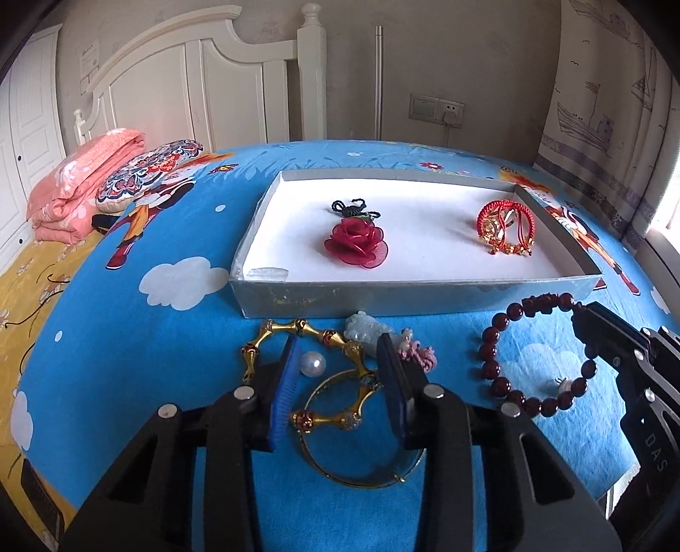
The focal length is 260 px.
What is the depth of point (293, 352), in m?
0.102
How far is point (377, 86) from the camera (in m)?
0.580
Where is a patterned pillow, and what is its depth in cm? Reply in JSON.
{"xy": [148, 169], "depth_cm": 49.2}
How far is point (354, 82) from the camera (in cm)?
64.2
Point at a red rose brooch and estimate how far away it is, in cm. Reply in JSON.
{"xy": [356, 245], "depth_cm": 17.8}
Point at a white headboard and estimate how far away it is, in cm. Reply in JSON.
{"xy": [204, 85], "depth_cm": 64.3}
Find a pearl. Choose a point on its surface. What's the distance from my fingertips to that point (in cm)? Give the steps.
Where the fingertips would meet: pixel (338, 347), depth ≈ 13.1 cm
Pearl: pixel (313, 364), depth ≈ 12.3 cm
Forward = object depth - fingertip depth = 12.3 - 13.1 = -0.8 cm
Right of the fingertips ≈ -1.2 cm
Down from the fingertips ≈ 0.7 cm
Distance = sqrt(forward^2 + right^2 + down^2) = sqrt((-0.8)^2 + (-1.2)^2 + 0.7^2) = 1.6 cm
